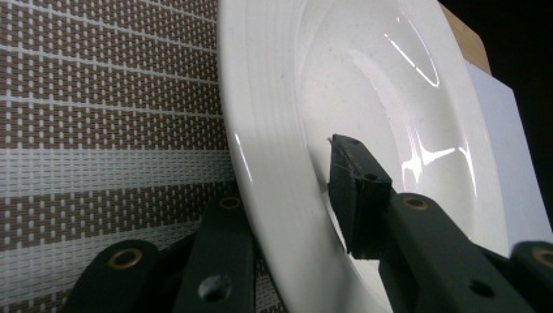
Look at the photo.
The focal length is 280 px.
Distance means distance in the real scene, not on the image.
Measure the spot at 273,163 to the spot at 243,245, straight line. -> ~0.9 in
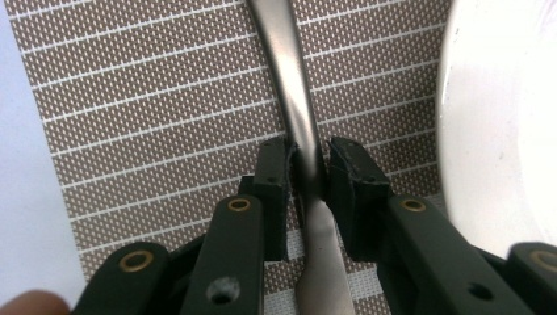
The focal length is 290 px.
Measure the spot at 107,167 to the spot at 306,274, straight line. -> ~3.4 in
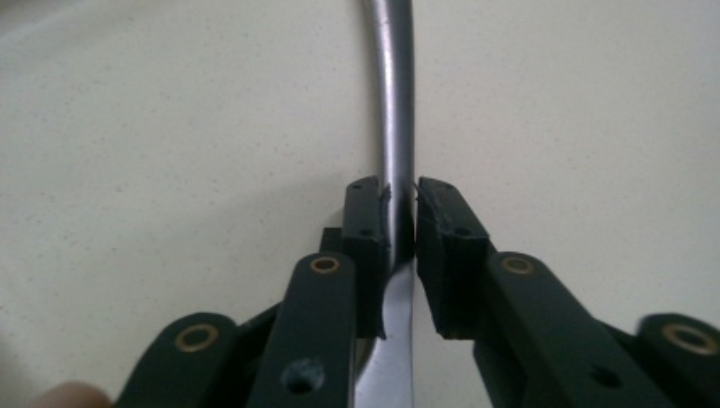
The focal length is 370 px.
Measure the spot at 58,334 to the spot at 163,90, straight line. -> ~2.6 in
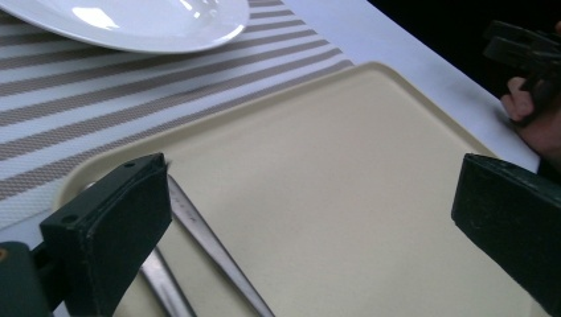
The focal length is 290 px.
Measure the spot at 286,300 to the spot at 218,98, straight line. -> ~6.3 in
